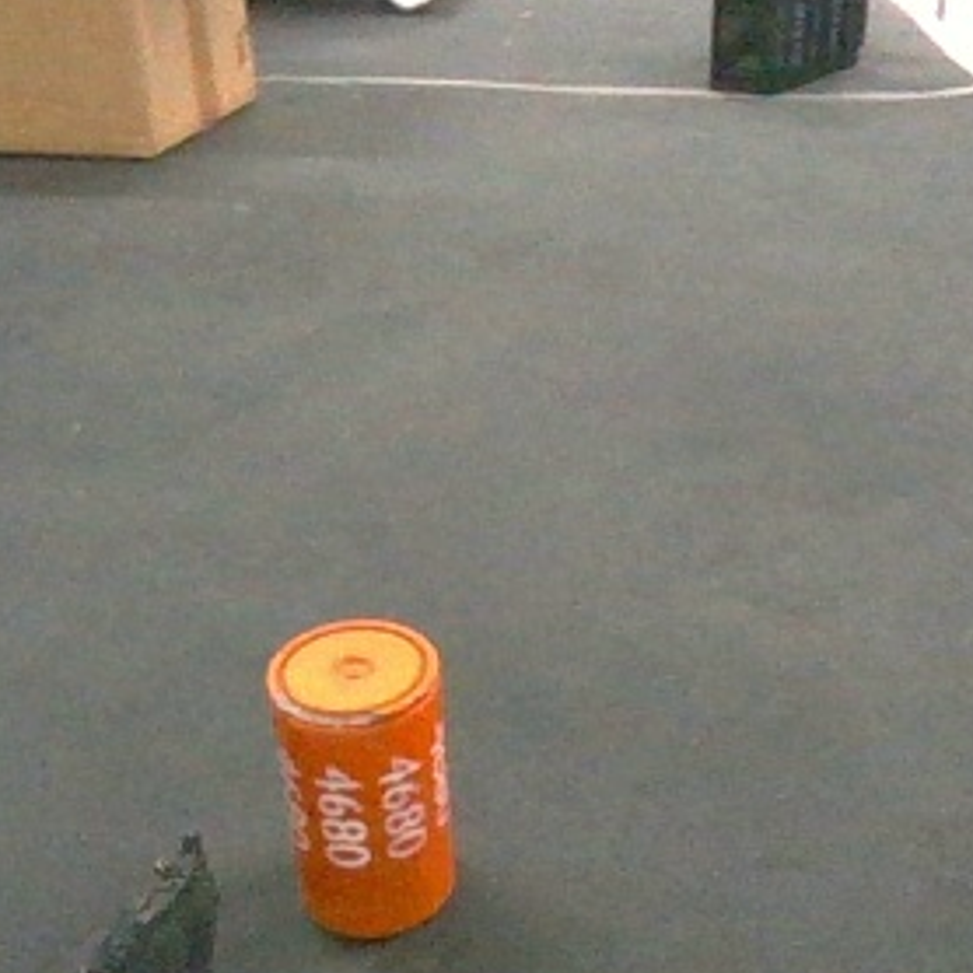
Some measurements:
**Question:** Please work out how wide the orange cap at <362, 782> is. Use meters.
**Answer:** 0.042m

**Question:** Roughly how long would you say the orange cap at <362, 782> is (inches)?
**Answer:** 3.6in

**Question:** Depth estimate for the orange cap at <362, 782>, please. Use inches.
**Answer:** 14.6in

